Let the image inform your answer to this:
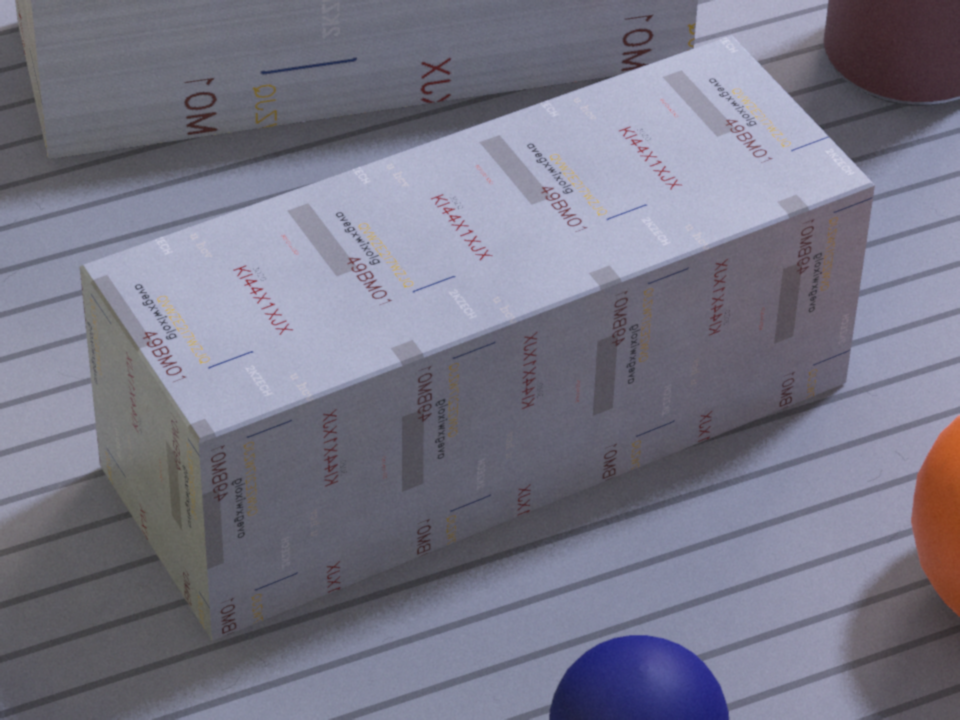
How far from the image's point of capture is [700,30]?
946 millimetres

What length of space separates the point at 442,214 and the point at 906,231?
6.69 inches

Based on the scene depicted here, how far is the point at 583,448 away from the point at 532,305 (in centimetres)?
5.9

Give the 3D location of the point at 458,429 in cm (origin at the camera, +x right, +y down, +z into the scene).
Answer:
(-0.5, 1.7, 76.7)

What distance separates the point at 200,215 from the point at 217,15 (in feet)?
0.19

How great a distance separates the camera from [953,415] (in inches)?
32.79

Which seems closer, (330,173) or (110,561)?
(110,561)

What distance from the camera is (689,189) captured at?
30.89 inches

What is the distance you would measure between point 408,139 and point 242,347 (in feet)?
0.59

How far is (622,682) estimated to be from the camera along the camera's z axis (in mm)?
712

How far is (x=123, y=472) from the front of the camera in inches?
31.24

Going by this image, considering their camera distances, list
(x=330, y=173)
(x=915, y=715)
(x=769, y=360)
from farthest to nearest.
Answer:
(x=330, y=173), (x=769, y=360), (x=915, y=715)

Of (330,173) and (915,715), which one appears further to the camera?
(330,173)

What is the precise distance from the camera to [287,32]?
886mm

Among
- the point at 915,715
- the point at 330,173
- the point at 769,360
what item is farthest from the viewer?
the point at 330,173

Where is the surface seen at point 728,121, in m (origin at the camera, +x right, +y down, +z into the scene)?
(0.065, -0.062, 0.803)

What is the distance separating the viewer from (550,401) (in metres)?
0.78

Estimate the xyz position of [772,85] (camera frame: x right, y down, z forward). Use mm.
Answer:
(77, -72, 814)

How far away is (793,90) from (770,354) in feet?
0.46

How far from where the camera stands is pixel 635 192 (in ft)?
2.57

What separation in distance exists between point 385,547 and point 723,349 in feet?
0.34

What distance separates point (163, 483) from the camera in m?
0.76

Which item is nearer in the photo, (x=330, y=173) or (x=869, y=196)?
(x=869, y=196)
